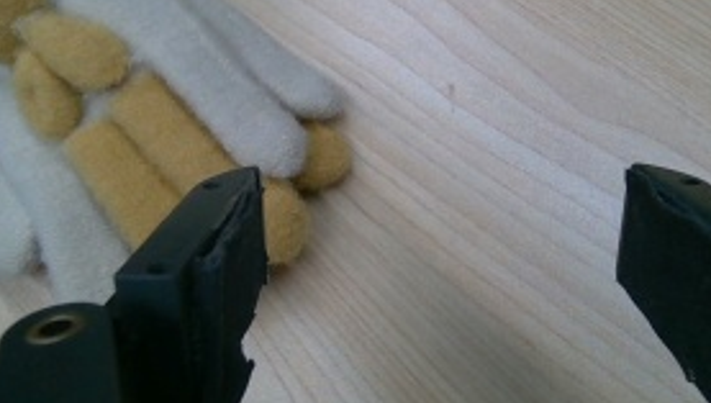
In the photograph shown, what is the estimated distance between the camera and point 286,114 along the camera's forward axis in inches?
6.30

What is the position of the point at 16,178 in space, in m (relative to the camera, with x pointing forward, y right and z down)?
(0.162, -0.094, -0.007)

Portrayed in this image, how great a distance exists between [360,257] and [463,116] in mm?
54

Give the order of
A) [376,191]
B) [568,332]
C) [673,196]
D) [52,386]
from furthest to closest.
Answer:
[376,191] > [568,332] > [673,196] > [52,386]

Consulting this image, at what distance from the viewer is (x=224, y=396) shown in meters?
0.077

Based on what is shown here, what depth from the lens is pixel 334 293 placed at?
0.160 m

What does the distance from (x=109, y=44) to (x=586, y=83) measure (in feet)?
0.460

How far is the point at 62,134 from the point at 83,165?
0.012 m

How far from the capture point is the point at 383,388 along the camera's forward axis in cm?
15.0

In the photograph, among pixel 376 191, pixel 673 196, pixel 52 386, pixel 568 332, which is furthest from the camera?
pixel 376 191

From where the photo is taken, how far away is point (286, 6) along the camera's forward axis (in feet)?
0.641

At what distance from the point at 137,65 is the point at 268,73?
3.6 cm

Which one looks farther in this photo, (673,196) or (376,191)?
(376,191)

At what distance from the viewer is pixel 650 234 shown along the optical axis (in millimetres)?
87

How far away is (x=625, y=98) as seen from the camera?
164mm

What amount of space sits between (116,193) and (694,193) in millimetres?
136

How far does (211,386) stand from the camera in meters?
0.074

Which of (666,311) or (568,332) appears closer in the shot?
(666,311)

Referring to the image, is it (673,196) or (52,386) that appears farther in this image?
(673,196)

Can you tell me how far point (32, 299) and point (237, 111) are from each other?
87 millimetres

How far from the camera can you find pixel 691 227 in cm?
7.6

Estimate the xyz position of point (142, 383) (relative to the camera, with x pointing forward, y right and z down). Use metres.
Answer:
(0.071, -0.025, 0.022)

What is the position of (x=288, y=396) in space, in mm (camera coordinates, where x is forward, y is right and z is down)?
(153, -17, 51)
